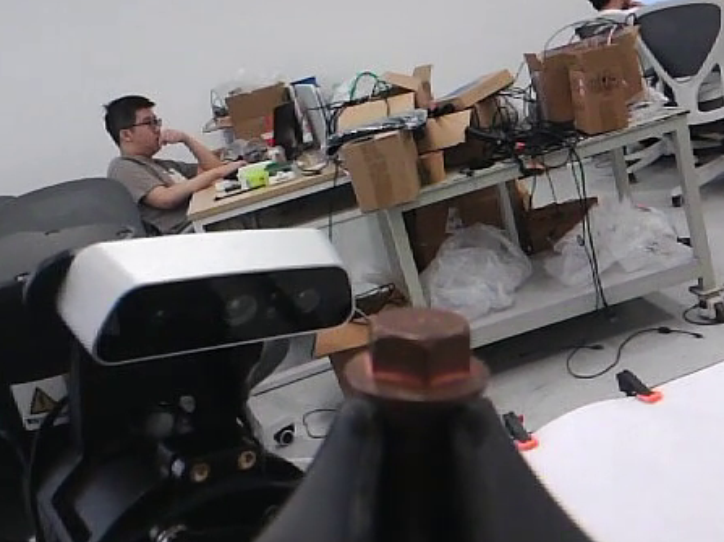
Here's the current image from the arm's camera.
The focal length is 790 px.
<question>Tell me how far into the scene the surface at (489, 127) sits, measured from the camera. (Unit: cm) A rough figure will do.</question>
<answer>Roughly 251 centimeters from the viewpoint.</answer>
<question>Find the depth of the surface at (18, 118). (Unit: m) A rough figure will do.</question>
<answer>It's 3.84 meters away.</answer>
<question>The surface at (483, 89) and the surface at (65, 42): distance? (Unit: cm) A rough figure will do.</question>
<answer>The distance is about 225 centimeters.</answer>
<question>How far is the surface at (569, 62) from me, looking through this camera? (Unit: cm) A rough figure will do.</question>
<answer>240 centimeters, roughly.</answer>
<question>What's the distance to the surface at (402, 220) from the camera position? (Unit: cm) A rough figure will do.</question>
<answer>241 centimeters.</answer>
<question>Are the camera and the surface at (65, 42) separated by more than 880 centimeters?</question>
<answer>no</answer>
